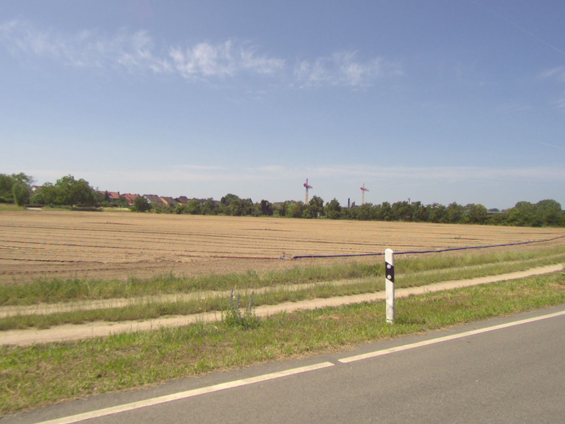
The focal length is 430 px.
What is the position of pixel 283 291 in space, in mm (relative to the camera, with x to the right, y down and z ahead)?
(19, 1722, 9702)

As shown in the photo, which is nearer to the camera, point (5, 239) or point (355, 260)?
point (355, 260)

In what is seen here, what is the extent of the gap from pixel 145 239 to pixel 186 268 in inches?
566

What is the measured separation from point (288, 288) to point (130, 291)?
355 centimetres

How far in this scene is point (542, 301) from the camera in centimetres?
869

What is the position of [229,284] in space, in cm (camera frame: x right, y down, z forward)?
(-135, 177, 1085)

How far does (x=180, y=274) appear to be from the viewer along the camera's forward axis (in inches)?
431

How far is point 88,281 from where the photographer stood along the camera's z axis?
9.54 m

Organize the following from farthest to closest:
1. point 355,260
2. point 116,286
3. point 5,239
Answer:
point 5,239
point 355,260
point 116,286

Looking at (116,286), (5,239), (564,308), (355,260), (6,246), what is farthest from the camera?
(5,239)

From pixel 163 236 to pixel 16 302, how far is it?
803 inches

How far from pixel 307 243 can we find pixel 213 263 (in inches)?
538

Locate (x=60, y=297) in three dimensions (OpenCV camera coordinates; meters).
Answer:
(-4.59, 1.71, 8.59)

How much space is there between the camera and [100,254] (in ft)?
53.7

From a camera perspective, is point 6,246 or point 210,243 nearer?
point 6,246

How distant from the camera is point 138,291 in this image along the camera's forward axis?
9531 millimetres

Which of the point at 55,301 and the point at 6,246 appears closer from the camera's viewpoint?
the point at 55,301

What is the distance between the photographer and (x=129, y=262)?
13.9m

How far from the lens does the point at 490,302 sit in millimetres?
8747

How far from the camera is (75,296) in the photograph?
8774 mm

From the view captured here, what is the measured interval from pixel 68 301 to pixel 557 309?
9.39 m

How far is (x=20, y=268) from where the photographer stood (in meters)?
11.8

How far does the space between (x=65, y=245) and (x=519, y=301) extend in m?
19.8
